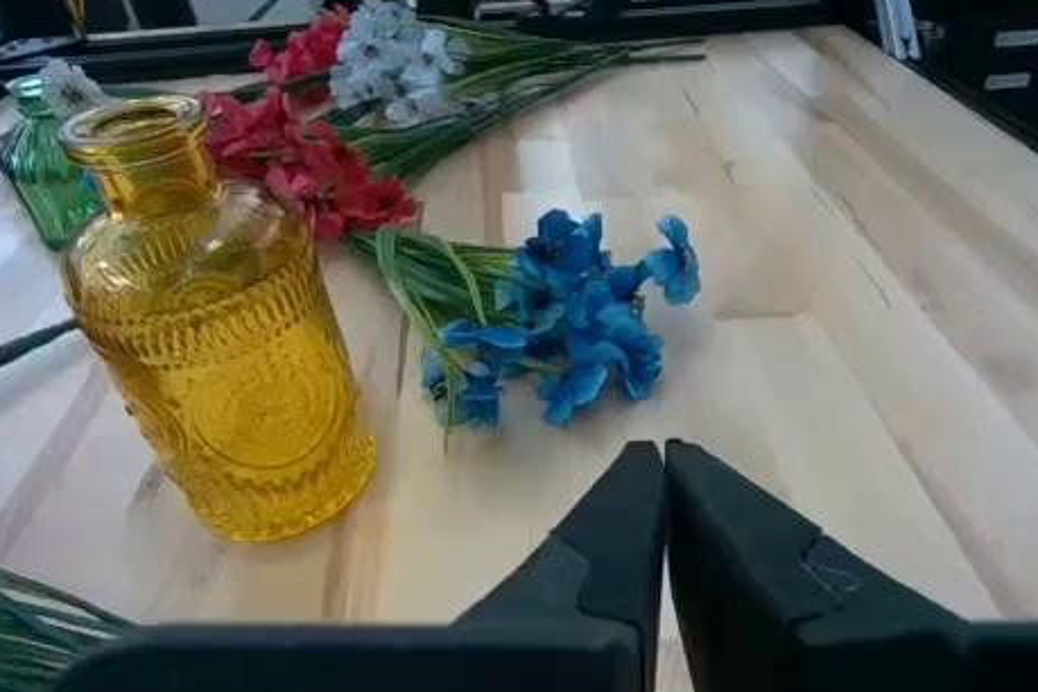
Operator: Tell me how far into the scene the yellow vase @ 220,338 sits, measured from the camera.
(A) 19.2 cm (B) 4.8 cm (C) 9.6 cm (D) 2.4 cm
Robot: A
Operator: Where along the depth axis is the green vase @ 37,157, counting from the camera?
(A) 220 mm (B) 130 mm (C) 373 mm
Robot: C
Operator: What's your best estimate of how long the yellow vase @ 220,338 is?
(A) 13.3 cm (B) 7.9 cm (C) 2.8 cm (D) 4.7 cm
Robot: A
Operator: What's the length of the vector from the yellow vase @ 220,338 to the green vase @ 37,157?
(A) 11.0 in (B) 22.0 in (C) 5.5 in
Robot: A
